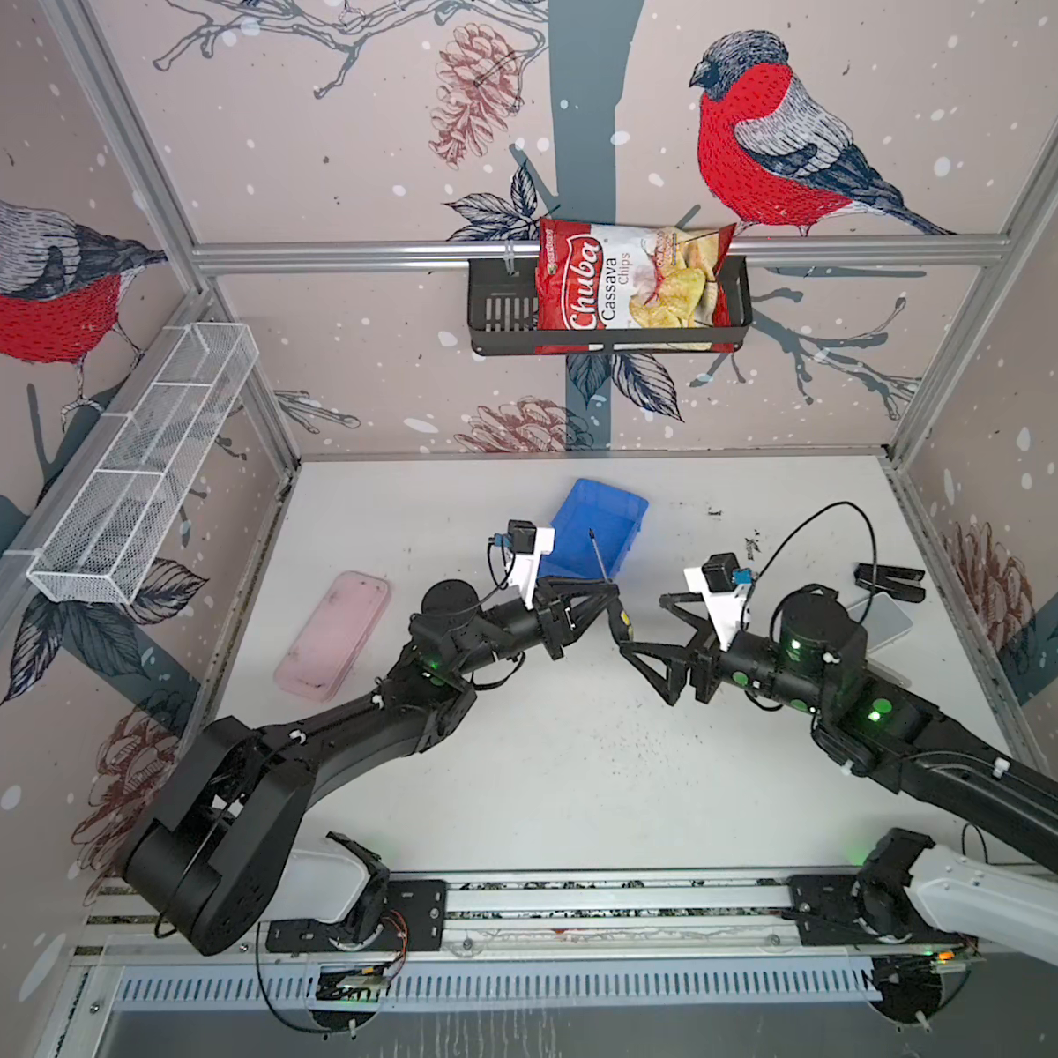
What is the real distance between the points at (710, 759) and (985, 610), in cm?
54.7
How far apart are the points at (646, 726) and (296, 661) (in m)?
0.51
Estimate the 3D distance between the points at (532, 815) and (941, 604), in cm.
72.1
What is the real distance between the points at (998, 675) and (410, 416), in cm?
108.3
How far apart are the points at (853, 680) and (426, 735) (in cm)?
40.6
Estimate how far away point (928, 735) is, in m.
0.54
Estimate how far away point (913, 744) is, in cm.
53.7
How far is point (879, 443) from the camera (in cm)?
127.3
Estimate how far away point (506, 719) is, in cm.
90.5
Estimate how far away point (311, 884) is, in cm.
55.9
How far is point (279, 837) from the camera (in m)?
0.44
